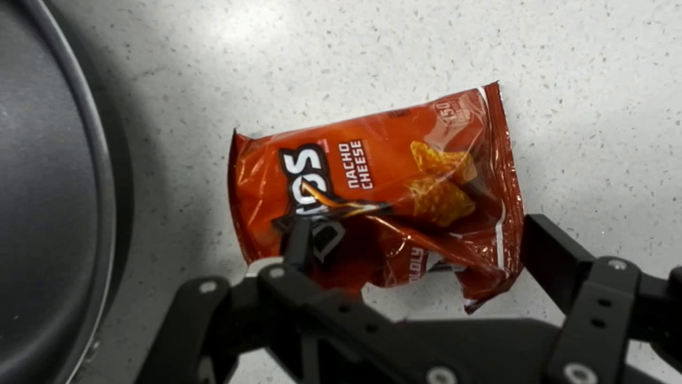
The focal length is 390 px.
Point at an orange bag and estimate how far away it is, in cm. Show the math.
Location: (398, 176)
Opposite edges: (241, 243), (518, 190)
Size in pixels = sqrt((518 - 241)^2 + (243 - 190)^2) = 282 px
Real size ≈ 14.3 cm
Depth = focal length * real size / size in pixels = 390 * 14.3 / 282 = 19.8 cm
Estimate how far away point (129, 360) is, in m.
0.218
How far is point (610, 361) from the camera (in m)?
0.070
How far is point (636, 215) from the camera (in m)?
0.249
